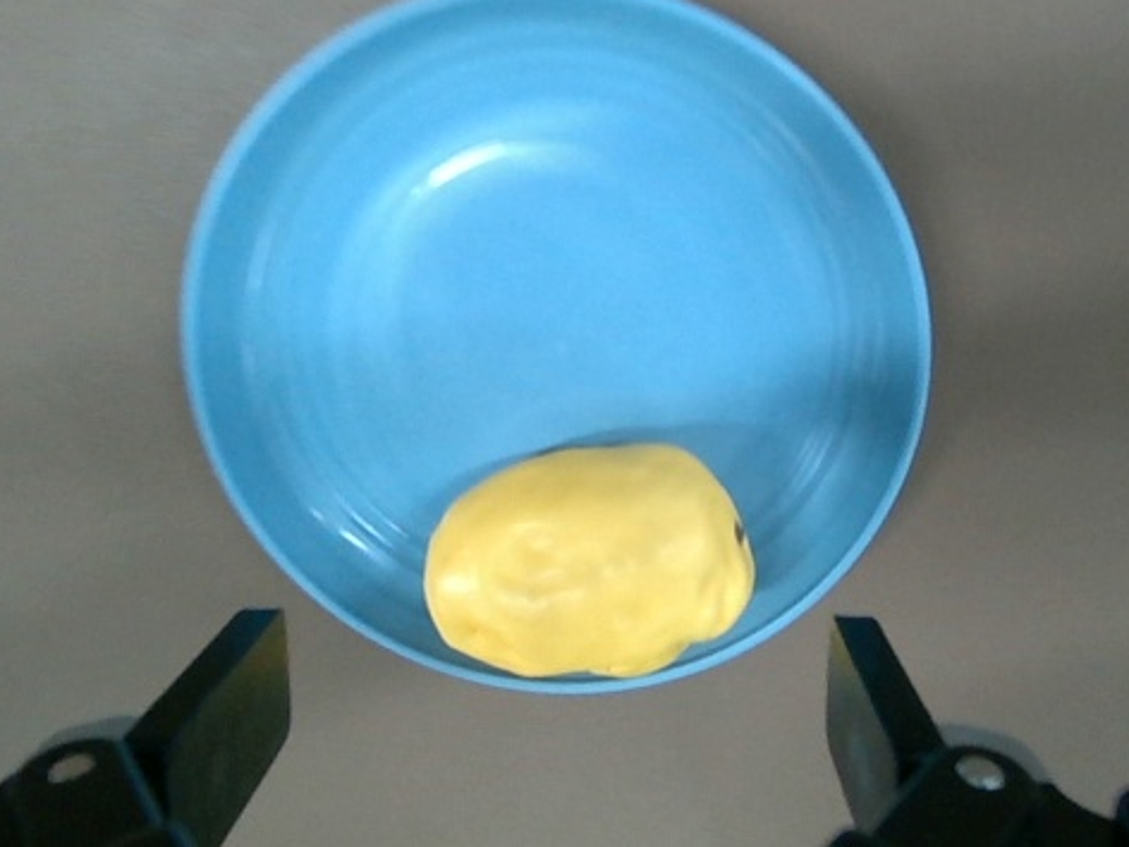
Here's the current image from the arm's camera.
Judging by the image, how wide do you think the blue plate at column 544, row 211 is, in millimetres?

199 mm

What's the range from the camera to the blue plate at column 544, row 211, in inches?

10 in

